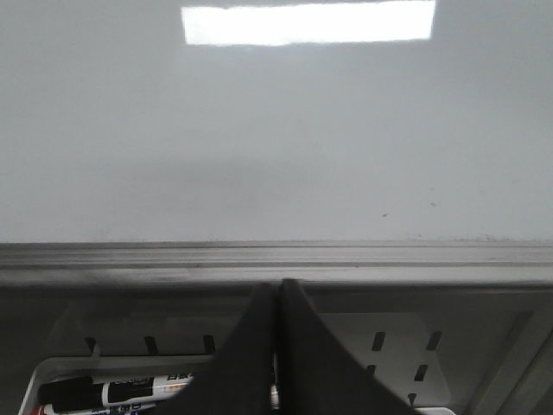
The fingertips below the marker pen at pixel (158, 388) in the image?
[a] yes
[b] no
[b] no
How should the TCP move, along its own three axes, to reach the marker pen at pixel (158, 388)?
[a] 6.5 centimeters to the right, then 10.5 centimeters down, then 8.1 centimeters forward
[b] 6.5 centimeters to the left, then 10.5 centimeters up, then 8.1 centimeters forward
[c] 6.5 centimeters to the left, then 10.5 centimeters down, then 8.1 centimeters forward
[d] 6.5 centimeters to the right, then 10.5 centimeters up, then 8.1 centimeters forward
[c] 6.5 centimeters to the left, then 10.5 centimeters down, then 8.1 centimeters forward
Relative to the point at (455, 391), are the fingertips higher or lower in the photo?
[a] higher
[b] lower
[a] higher
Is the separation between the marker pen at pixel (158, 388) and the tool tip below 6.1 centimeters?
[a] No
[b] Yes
[a] No
